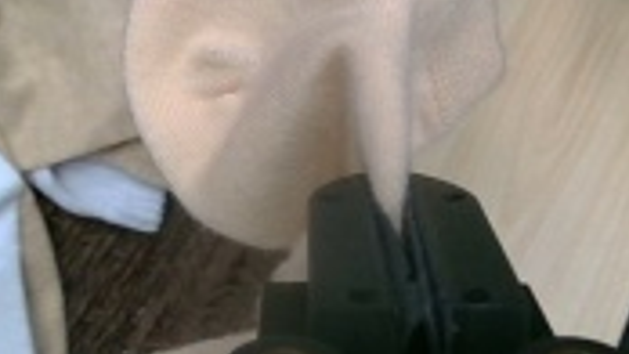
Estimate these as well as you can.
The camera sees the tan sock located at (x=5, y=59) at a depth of 27 cm.
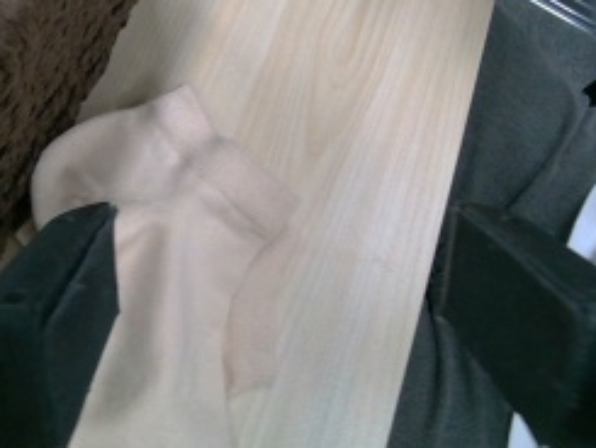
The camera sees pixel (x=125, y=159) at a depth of 20 cm.
